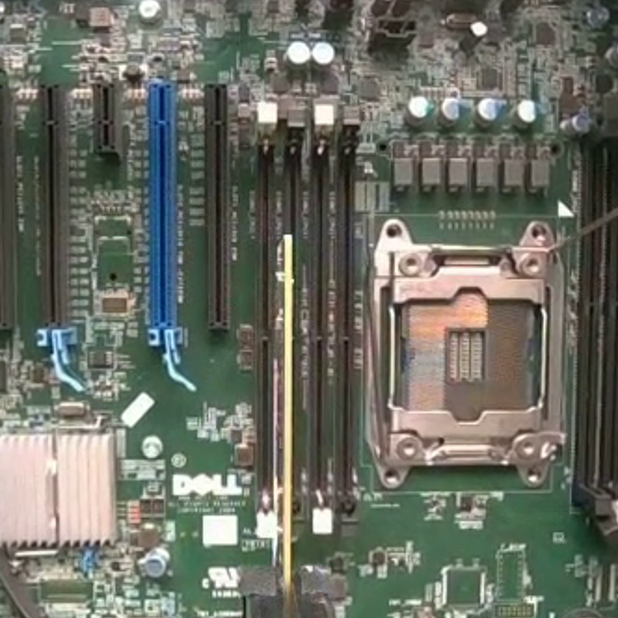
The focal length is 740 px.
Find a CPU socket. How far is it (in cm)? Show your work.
Pixel: (466, 321)
Endpoints: (464, 246), (464, 466)
Apparent span = 466 - 246 = 220 px
True span ≈ 8.4 cm
Distance = focal length * true span / apparent span = 740 * 8.4 / 220 = 28.3 cm
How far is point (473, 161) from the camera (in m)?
0.278
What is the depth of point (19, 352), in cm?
28.1
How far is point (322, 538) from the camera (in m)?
0.288
